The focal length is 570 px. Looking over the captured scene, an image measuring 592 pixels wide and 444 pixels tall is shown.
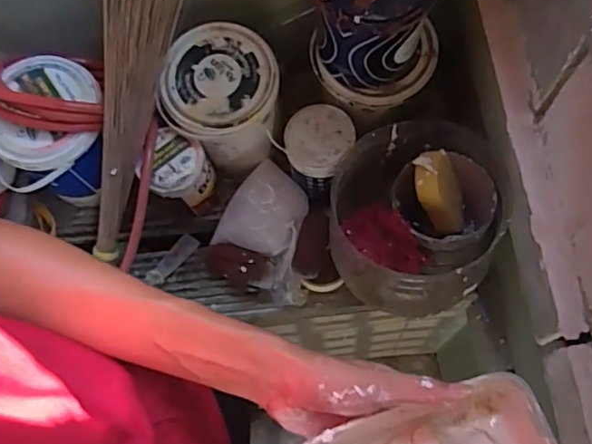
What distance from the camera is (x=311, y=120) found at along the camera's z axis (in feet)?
2.880

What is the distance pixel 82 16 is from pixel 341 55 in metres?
0.417

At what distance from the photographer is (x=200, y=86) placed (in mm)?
865

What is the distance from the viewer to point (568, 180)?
680 mm

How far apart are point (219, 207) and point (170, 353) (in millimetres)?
645

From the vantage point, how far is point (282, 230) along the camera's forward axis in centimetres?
90.1

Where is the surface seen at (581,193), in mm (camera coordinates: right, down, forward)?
(333, -32, 663)

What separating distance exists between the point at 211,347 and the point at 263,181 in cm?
55.9

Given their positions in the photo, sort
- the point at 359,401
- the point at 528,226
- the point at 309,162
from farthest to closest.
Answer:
the point at 309,162 > the point at 528,226 > the point at 359,401

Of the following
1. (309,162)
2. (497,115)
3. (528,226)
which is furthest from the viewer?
(309,162)

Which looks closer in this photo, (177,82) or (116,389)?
(116,389)

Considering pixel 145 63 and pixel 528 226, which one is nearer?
pixel 528 226

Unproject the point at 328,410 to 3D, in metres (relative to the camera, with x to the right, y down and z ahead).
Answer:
(0.021, 0.123, 0.363)

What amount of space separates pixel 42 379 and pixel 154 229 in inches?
27.00

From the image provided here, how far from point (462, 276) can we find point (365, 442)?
0.397 metres

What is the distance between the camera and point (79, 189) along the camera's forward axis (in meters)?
0.943

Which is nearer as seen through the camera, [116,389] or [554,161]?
[116,389]

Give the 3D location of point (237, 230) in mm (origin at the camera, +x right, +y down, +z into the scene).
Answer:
(-94, 15, 907)

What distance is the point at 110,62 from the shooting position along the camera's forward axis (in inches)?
30.51

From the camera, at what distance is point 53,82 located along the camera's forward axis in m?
0.871

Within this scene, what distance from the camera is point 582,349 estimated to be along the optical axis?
2.040 feet

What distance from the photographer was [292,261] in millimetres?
902

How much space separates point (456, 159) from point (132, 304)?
23.61 inches
